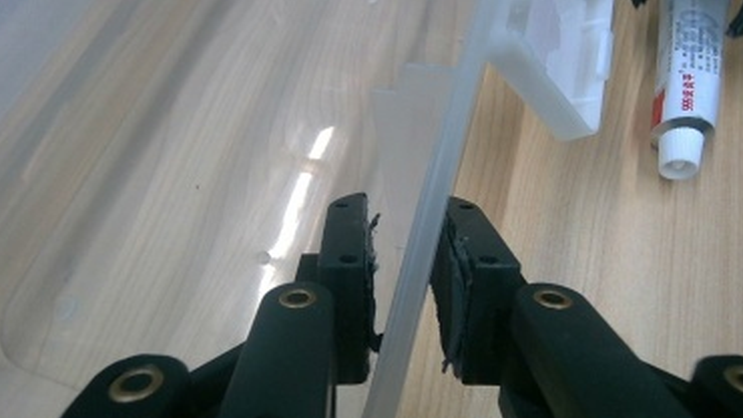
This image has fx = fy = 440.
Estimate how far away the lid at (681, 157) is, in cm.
17.6
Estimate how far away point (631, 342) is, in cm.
15.7
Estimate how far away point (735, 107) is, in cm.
19.3
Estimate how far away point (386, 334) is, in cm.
8.7
